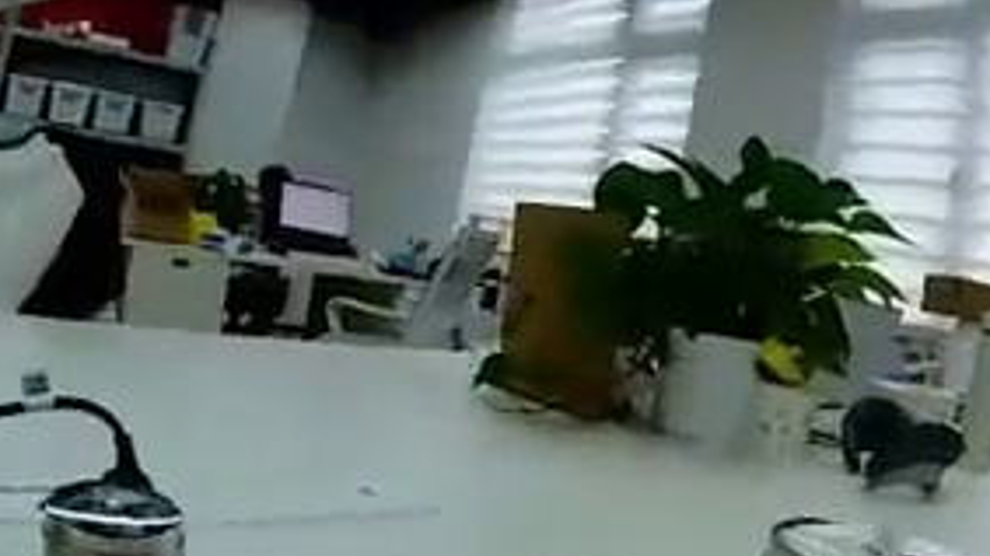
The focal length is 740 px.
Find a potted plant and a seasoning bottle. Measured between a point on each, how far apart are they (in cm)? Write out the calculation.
Potted plant: pixel (739, 264), depth ≈ 80.5 cm
Seasoning bottle: pixel (110, 536), depth ≈ 15.3 cm
Offset in the image plane ≈ 29.6 cm
Depth offset = 80.5 − 15.3 = 65.2 cm
Total distance = √(offset in the image plane² + depth offset²) = √(29.6² + 65.2²) = 71.6 cm
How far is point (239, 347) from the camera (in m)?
0.88
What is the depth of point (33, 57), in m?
3.42
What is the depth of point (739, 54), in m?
2.91
